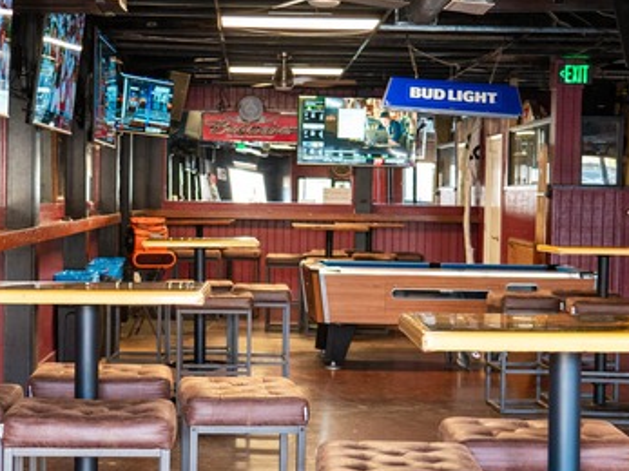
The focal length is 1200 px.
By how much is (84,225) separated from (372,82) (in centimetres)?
769

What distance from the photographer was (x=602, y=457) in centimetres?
352

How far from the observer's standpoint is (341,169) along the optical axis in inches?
633

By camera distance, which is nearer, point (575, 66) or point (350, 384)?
point (350, 384)

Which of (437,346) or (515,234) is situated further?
(515,234)

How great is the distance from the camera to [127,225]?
13.2 m

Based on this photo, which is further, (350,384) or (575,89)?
(575,89)

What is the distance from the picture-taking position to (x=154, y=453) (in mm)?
3473

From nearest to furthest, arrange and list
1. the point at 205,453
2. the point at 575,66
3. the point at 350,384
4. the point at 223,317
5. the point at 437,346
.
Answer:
1. the point at 437,346
2. the point at 205,453
3. the point at 350,384
4. the point at 575,66
5. the point at 223,317

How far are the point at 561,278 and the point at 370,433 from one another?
2947 millimetres

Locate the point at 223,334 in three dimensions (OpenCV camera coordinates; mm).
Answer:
(-953, 1038, 12571)

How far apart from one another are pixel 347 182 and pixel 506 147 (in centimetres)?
224

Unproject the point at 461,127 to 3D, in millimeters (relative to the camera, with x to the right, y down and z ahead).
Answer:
(2169, -1597, 18038)

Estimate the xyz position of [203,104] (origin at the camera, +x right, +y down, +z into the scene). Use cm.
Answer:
(-148, -175, 1601)

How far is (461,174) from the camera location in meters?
17.8

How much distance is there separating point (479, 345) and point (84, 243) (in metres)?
6.98

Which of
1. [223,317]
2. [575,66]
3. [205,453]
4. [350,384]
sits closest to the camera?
[205,453]

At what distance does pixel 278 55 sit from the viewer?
13.1 meters

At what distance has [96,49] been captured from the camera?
31.8 feet

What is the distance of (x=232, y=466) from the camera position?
6.36 m

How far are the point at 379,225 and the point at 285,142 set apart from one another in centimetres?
214

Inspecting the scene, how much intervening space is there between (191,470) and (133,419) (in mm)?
462

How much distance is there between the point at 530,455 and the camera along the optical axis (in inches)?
140
